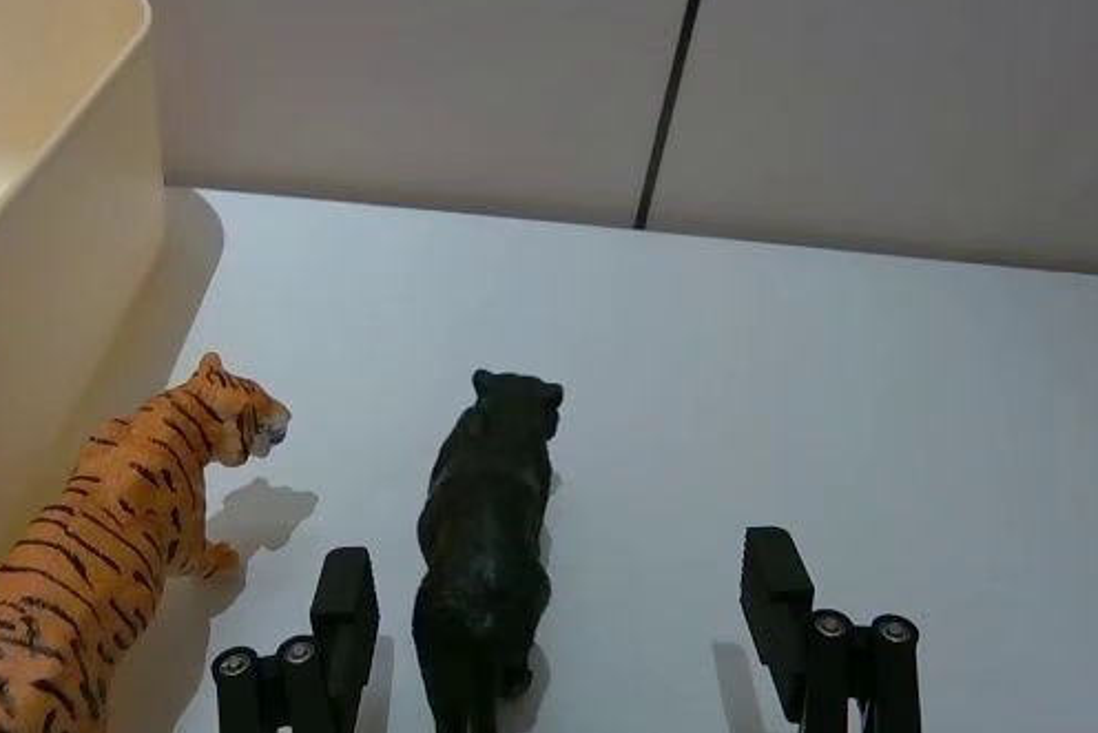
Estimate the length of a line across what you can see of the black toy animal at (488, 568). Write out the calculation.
True size ~ 2.2 cm
Opposite edges: (427, 564), (544, 572)
Size in the image = sqrt((544 - 427)**2 + (572 - 564)**2) = 117 px
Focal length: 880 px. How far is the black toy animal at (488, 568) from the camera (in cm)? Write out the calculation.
Distance from the camera = focal length * true size / size in the image = 880 * 2.2 / 117 = 16.5 cm
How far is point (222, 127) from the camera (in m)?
0.309
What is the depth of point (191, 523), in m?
0.170
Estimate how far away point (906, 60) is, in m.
0.295
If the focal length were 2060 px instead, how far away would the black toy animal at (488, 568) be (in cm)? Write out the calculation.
Distance from the camera = focal length * true size / size in the image = 2060 * 2.2 / 117 = 38.7 cm
